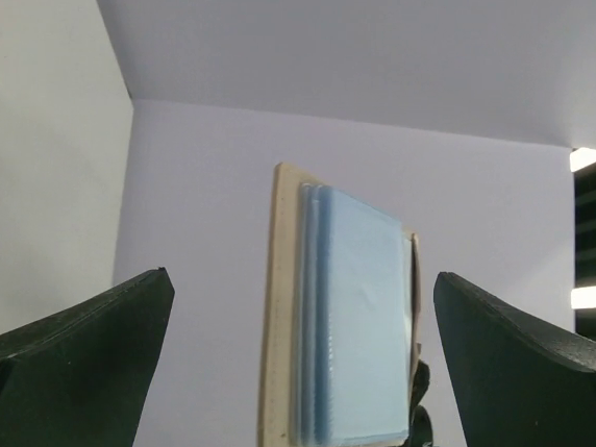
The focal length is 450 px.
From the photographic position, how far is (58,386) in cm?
8.8

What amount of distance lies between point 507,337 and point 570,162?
3.446 feet

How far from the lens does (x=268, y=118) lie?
0.875m

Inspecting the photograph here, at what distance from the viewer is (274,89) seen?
79.4cm

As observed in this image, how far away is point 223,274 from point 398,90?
43.9 cm

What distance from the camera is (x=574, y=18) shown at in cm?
58.8

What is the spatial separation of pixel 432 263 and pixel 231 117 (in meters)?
0.473

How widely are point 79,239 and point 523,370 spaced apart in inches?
22.15

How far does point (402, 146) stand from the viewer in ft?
2.956

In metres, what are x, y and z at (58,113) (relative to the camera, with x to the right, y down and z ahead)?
(-0.244, -0.113, 0.472)

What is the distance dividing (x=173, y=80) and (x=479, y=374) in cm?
78.3

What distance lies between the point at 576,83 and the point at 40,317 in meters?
0.829

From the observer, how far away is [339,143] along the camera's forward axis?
0.883 metres

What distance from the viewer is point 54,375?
0.086 m

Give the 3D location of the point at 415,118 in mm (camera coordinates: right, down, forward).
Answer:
(227, -203, 864)

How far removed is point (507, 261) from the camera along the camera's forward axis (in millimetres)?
891

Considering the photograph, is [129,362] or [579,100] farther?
[579,100]

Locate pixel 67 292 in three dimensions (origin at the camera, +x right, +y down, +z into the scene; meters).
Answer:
(-0.260, 0.078, 0.519)

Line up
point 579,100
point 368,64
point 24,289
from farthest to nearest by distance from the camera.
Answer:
1. point 579,100
2. point 368,64
3. point 24,289

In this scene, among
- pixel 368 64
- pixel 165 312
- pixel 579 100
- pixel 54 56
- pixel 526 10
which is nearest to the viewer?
pixel 165 312

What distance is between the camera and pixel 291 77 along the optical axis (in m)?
0.760

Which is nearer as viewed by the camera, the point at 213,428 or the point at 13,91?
the point at 13,91

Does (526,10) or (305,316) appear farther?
(526,10)
